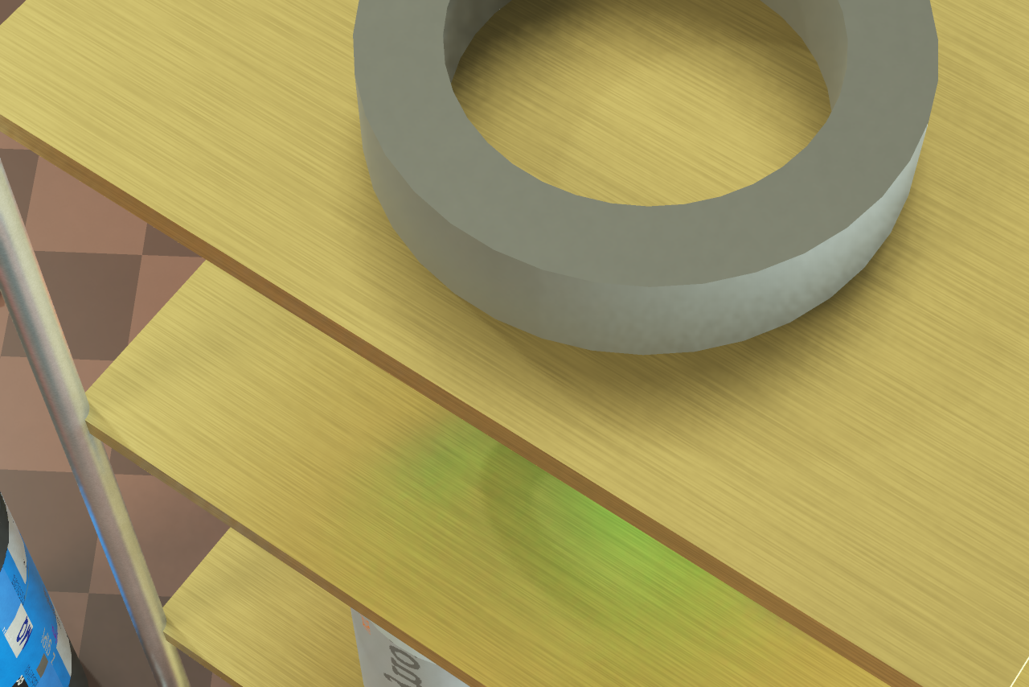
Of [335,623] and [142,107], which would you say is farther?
[335,623]

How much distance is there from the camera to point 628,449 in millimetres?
394

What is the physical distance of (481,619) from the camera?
0.527 metres

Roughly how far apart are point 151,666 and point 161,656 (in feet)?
0.040

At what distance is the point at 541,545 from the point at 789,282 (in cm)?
16.1

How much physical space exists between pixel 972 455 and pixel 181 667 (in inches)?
14.79

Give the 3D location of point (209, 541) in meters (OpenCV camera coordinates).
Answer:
(-0.119, 0.077, 0.850)

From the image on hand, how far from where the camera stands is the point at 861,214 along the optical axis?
39.0 centimetres

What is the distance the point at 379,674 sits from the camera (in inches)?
24.00

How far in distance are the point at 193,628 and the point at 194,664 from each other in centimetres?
15.5

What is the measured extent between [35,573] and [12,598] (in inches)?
1.33

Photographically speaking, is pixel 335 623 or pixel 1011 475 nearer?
pixel 1011 475

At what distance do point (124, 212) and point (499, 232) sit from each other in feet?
1.850

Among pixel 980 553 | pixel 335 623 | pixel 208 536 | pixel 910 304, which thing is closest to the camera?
pixel 980 553

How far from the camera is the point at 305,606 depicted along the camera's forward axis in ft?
2.227

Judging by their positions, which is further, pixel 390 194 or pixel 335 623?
pixel 335 623

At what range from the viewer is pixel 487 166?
1.298ft

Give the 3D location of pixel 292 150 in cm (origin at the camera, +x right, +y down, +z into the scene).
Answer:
(-4.3, -3.8, 42.7)

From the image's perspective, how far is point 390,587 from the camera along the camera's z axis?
531mm

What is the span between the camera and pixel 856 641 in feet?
1.231

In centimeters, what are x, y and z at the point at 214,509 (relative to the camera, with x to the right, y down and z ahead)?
(-7.5, 4.1, 54.5)

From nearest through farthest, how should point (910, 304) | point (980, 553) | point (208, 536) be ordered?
point (980, 553), point (910, 304), point (208, 536)

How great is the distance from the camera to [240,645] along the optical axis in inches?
26.47
